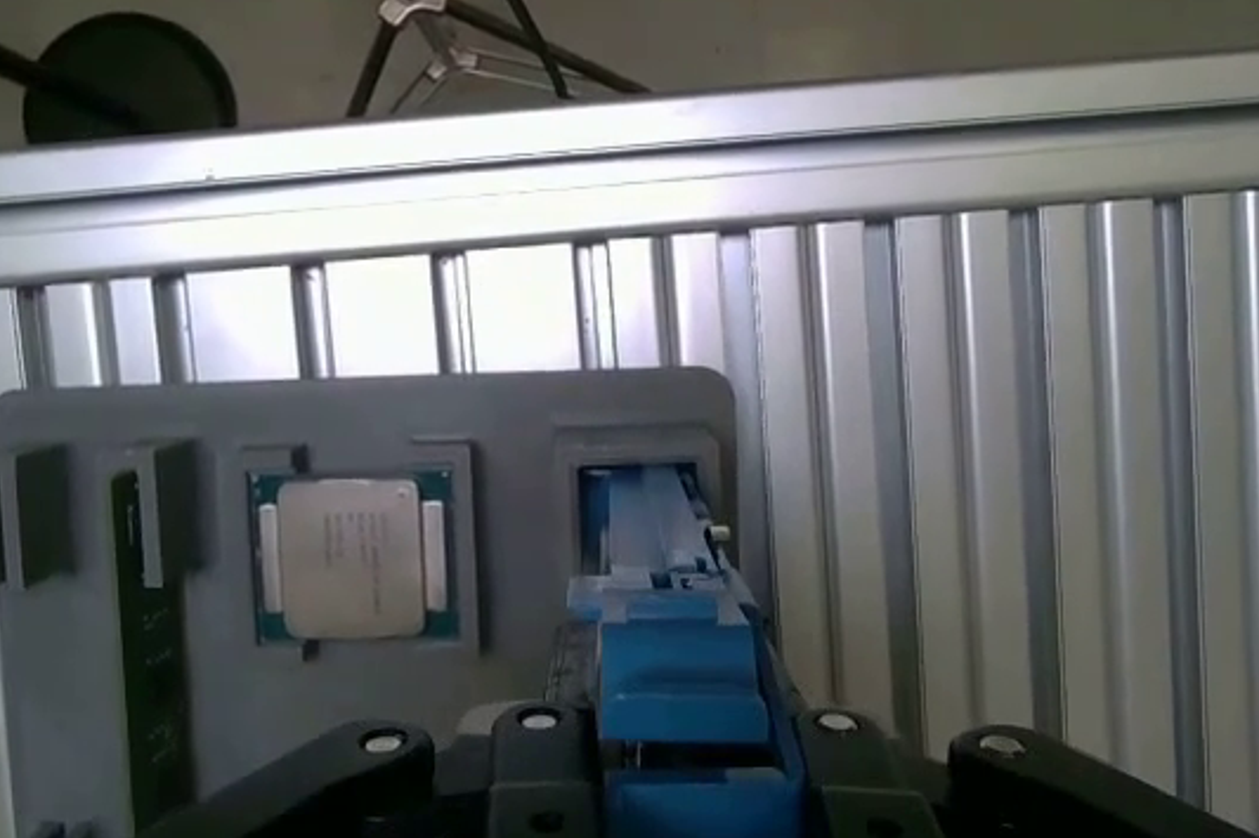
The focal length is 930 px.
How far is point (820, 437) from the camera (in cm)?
25.9
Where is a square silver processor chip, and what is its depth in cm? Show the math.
Position in the image: (350, 532)
Edges: (348, 480), (355, 638)
Apparent size = √((355 − 348)² + (638 − 480)²) = 158 px
Physical size ≈ 4.2 cm
Distance from the camera = focal length × physical size ÷ apparent size = 930 × 4.2 ÷ 158 = 24.7 cm
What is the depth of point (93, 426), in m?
0.253
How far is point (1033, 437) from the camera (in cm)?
25.8
